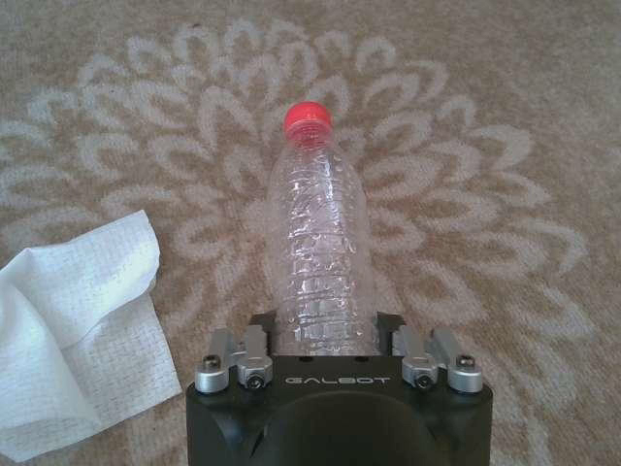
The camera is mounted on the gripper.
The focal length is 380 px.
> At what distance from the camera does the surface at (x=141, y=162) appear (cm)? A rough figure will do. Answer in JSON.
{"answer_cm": 28}
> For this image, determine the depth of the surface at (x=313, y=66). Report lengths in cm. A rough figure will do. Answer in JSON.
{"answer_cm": 33}
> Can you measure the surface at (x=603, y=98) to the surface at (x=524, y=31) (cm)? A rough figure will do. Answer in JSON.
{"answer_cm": 10}
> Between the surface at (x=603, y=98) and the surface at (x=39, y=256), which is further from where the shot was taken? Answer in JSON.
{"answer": "surface at (x=603, y=98)"}
